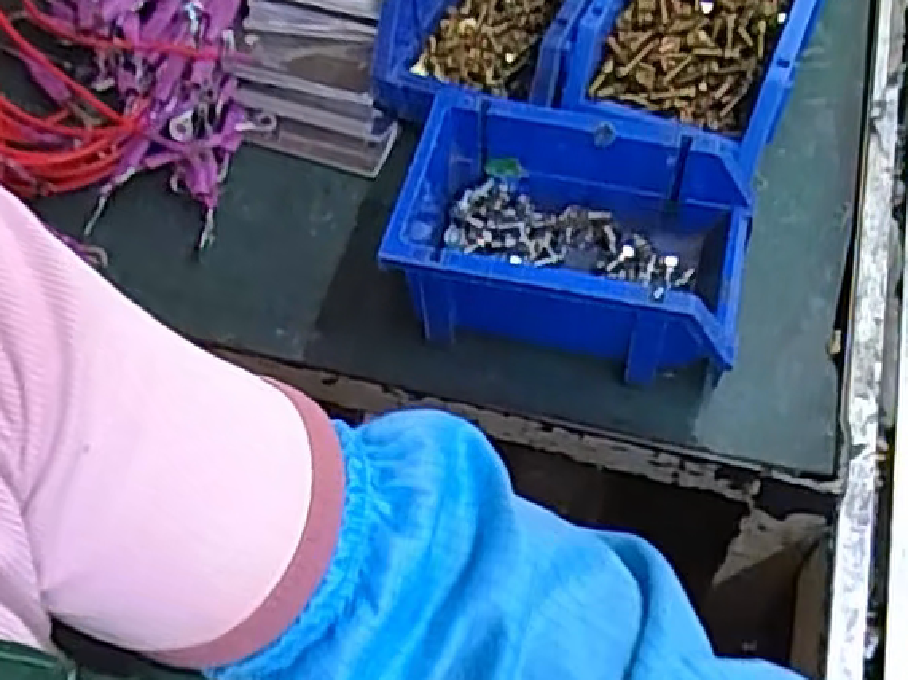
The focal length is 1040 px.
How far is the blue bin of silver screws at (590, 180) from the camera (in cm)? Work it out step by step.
Endpoints: (394, 204), (742, 279)
Physical size ≈ 17.3 cm
Size in the image = √((742 - 394)² + (279 - 204)²) = 356 px
Distance from the camera = focal length · physical size / size in the image = 1040 · 17.3 / 356 = 50.5 cm
